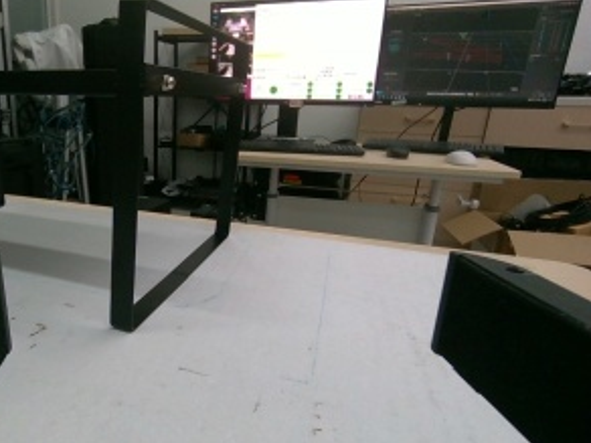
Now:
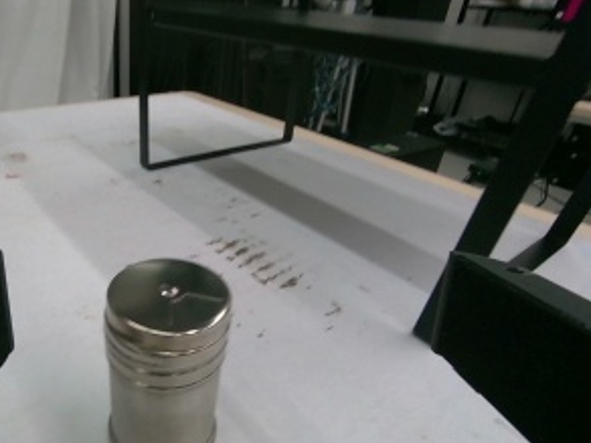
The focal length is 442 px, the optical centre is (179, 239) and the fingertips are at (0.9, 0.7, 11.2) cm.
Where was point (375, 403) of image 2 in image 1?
[75, 393]
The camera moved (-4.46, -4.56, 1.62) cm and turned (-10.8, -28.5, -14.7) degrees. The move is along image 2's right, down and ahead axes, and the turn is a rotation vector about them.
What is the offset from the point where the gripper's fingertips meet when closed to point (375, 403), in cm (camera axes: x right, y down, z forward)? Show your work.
In image 1: (75, 393)
Lens distortion: small
Corrected for the turn = (75, 393) rotated by (10.8, 28.5, 14.7) degrees = (273, 301)
Parallax in x = 273 − 375 = -102 px
Pixels from centre = 273 − 179 = 94 px
Depth = (focal length × move right − pixels from centre × move ahead) ÷ parallax = (442 × (-4.46) − 94 × 1.62) ÷ (-102) = (-1971.32 − 152.28) ÷ (-102) = -2123.6 ÷ (-102) = 20.8 cm
Right of the camera = (x − centre x) × depth ÷ focal length = (375 − 179) × 20.8 ÷ 442 = 9.2 cm
Down from the camera = (y − centre y) × depth ÷ focal length = (403 − 239) × 20.8 ÷ 442 = 7.7 cm
From the fingertips = (right, down, depth) − fingertips = (9.2, 7.7, 20.8) − (0.9, 0.7, 11.2) = (8.3, 7.0, 9.6) cm
Would closing now pinch that exact spot? no
